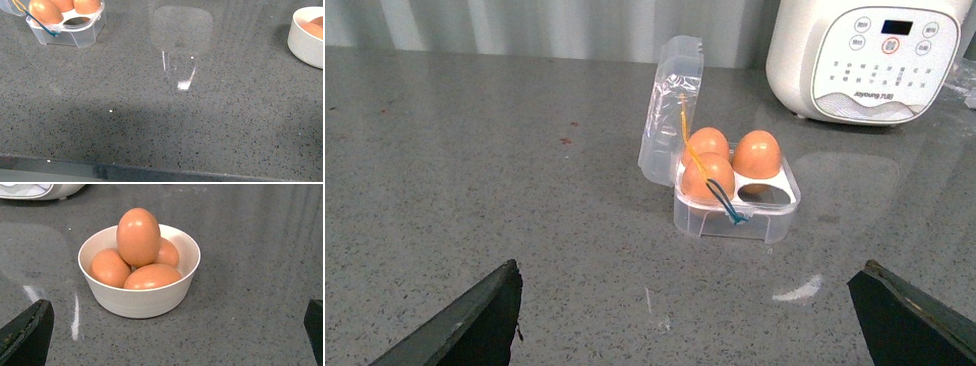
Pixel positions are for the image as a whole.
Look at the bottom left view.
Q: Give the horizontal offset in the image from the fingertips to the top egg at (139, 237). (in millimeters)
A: left 16
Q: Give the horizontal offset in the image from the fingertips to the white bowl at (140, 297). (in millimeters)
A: left 14
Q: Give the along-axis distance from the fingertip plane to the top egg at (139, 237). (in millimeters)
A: 171
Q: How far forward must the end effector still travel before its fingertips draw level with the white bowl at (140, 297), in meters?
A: 0.126
